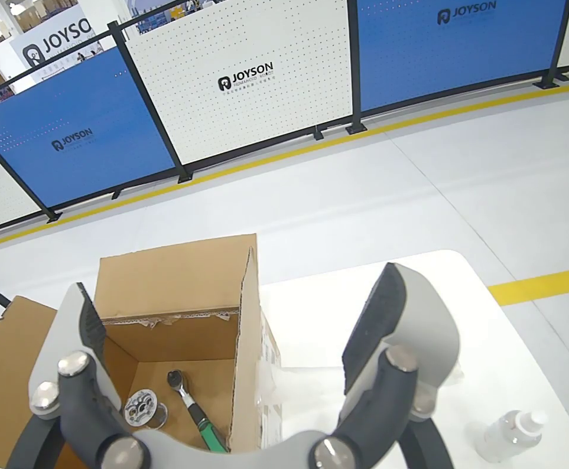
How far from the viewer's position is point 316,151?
2.223 m

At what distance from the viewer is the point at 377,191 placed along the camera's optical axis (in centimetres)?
176.3

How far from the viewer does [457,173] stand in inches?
68.84

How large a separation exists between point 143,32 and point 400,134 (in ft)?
6.127

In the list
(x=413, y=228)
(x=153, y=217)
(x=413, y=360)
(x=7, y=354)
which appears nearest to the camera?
(x=413, y=360)

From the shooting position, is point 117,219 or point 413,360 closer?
point 413,360

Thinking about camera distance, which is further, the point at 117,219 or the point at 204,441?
the point at 117,219

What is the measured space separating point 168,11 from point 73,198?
65.19 inches

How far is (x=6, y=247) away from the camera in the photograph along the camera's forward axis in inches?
83.95

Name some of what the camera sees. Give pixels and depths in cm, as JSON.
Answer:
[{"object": "white cap", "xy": [532, 422], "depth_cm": 28.0}, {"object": "box", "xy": [168, 279], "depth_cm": 43.4}, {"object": "wrench", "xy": [197, 407], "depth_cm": 42.9}]

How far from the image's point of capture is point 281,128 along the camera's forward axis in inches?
90.41

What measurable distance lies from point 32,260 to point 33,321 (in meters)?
2.172

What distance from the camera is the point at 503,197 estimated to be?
5.077ft

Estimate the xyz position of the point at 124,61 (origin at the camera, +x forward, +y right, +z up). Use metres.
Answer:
(1.752, -1.035, 1.125)

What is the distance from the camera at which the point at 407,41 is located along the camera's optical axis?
201.6 cm

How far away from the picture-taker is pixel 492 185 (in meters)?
1.629

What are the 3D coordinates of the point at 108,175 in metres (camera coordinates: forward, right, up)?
(2.199, -1.460, 0.479)

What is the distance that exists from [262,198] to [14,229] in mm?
2480
